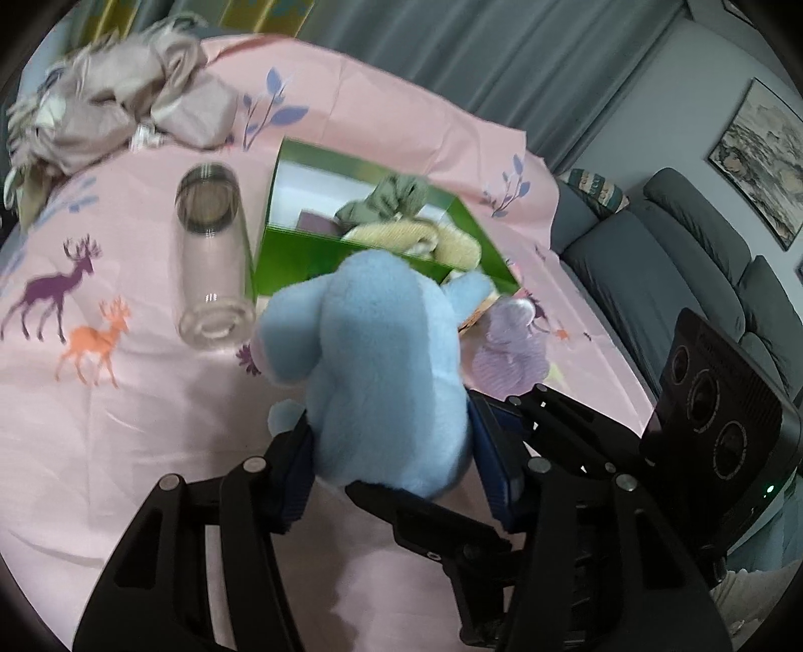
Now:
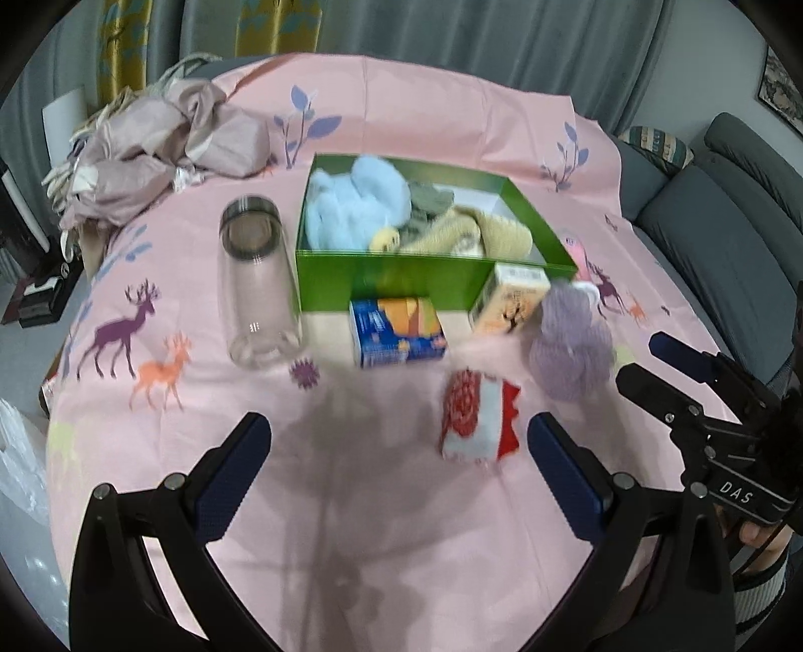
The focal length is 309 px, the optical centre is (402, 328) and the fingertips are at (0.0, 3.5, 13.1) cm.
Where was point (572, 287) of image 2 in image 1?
[514, 302]
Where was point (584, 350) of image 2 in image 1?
[523, 359]
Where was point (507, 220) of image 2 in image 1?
[459, 233]
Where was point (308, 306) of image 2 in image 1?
[262, 287]
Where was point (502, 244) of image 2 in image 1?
[453, 254]
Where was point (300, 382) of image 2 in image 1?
[249, 367]
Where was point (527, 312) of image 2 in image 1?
[474, 320]
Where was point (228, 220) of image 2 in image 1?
[189, 184]
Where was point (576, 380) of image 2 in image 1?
[514, 386]
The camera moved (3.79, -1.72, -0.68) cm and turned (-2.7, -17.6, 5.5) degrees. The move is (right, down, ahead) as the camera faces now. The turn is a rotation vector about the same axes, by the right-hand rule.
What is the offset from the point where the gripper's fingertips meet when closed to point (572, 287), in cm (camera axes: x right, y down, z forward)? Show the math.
Match in image 1: (514, 302)
Lens distortion: too large to triangulate
Depth ~ 26.5 cm
Right of the camera ~ 16.4 cm
Down from the camera ~ -3.9 cm
Offset = (right, down, depth) - fingertips = (16.4, -3.9, 26.5) - (0.0, 3.5, 13.1) = (16.4, -7.4, 13.4) cm
Between the fingers? no
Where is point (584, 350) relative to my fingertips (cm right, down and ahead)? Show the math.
Match in image 1: (523, 359)
Lens distortion: too large to triangulate
Depth ~ 24.7 cm
Right of the camera ~ 16.6 cm
Down from the camera ~ 2.0 cm
Offset = (right, down, depth) - fingertips = (16.6, 2.0, 24.7) - (0.0, 3.5, 13.1) = (16.6, -1.5, 11.6) cm
Between the fingers? no
